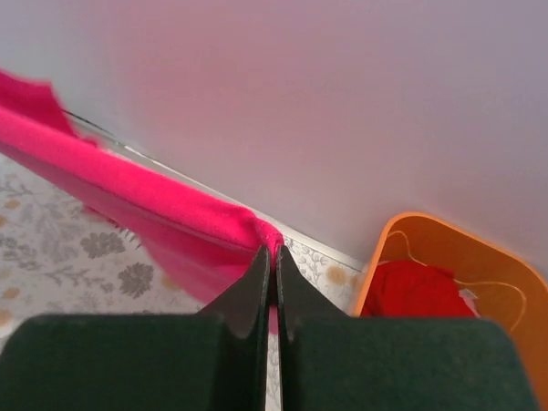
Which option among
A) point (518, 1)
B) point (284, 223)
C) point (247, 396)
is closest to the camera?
point (247, 396)

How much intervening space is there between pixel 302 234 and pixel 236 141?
0.22m

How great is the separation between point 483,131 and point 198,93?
43.0cm

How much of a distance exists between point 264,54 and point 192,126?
0.716 feet

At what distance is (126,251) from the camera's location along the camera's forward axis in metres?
0.62

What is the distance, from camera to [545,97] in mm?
391

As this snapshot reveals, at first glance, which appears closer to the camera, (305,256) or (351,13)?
(351,13)

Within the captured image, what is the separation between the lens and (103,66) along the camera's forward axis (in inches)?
25.59

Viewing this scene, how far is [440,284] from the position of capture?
0.59 metres

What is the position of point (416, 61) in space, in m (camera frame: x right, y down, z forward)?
(0.169, -0.171, 0.422)

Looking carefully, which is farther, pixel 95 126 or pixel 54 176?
pixel 95 126

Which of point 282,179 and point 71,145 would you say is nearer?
point 71,145

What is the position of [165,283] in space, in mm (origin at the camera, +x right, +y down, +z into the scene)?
(-181, 131, 598)

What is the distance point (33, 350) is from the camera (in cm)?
3.2

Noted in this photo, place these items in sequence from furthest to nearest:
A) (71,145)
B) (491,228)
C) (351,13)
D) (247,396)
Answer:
(491,228) > (351,13) > (71,145) > (247,396)

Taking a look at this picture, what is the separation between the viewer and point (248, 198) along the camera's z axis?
73.0cm

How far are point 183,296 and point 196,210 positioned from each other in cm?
47.5

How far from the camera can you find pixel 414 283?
0.58m

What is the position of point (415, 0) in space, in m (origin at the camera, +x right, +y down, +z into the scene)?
(0.152, -0.220, 0.380)

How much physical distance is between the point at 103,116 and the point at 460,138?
674mm

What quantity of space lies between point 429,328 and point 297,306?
5.3 cm

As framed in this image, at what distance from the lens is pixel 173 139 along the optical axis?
27.79 inches

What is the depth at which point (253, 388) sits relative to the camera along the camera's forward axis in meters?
0.06
